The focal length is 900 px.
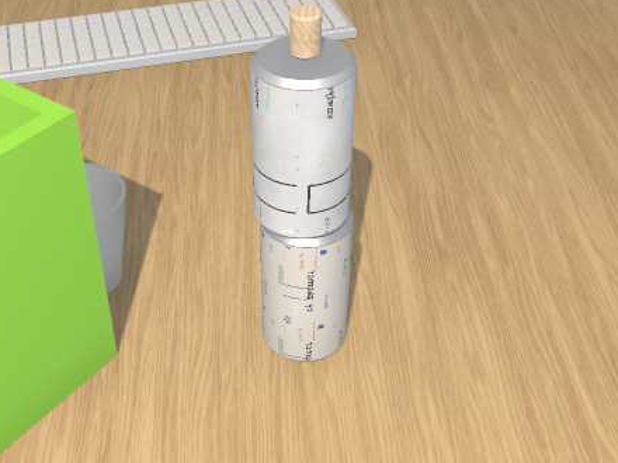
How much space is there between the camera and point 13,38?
3.482 feet

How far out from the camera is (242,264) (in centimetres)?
77.6

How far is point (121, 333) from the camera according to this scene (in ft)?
2.325

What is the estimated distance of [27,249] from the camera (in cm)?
56.1

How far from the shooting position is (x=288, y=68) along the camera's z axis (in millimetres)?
547

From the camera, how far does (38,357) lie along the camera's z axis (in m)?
0.610

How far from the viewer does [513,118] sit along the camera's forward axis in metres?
0.965

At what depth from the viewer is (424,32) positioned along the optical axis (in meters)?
1.115

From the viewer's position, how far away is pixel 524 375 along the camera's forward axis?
26.94 inches
